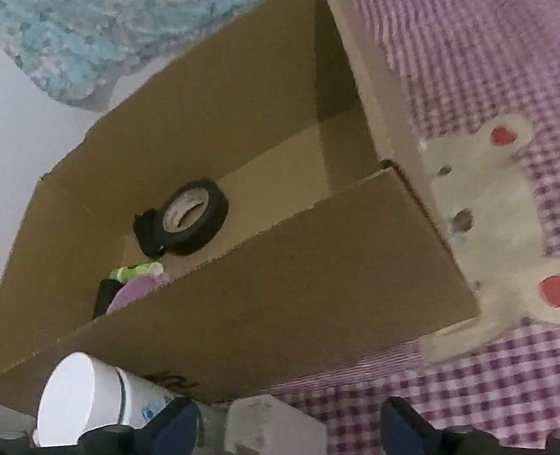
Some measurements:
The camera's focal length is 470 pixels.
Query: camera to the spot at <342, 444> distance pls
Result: 21 cm.
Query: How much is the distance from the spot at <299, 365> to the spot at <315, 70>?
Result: 21 cm.
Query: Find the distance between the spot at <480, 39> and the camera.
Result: 31 cm.
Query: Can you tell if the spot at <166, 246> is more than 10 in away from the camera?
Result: Yes.
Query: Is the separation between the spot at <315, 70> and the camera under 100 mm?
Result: No.
